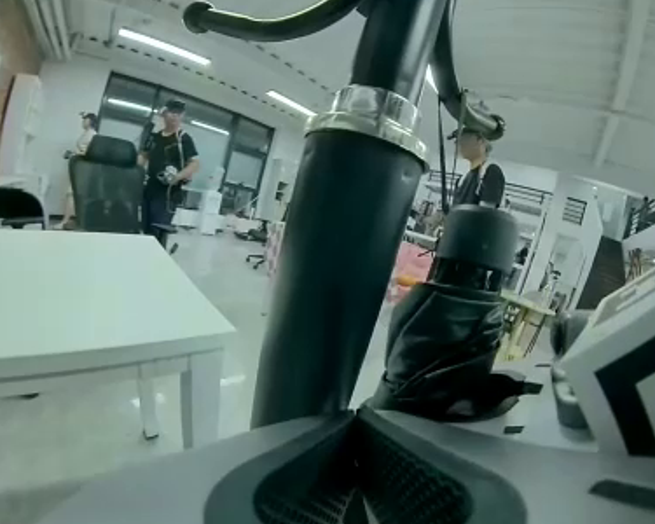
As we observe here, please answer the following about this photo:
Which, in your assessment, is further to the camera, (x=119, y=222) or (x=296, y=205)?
(x=119, y=222)

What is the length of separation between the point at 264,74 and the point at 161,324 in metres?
4.69

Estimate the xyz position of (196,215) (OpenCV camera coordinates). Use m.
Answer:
(-2.529, -0.912, 4.875)

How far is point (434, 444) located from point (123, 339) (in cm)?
34.4

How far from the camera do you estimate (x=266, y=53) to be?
124.11 inches

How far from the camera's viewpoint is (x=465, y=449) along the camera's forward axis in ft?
0.20

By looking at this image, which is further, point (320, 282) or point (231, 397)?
point (231, 397)

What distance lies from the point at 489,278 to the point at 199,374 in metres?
0.39

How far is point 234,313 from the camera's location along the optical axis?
2.09m

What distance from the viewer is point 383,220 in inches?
3.55

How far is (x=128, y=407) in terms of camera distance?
3.011 feet

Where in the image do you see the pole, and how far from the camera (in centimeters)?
(348,241), 9.0 centimeters

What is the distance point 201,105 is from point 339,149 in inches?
233.54

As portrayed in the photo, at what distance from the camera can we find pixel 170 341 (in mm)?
300

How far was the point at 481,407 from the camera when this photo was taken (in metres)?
0.11

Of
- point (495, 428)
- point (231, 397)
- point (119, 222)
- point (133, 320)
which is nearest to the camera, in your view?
point (495, 428)

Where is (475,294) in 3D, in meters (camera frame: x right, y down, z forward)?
(0.073, 0.015, 0.117)

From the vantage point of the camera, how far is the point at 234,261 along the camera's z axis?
357.3cm
